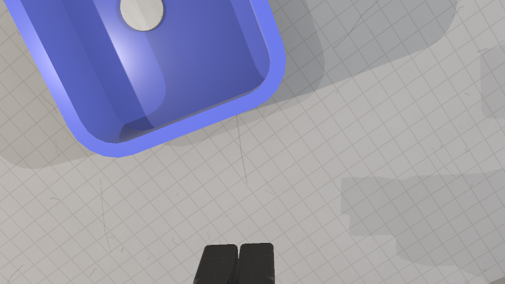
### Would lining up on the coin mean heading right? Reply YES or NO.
NO

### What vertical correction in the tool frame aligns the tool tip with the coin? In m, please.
Just 0.083 m up.

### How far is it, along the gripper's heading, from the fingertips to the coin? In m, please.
That'd be 0.097 m.

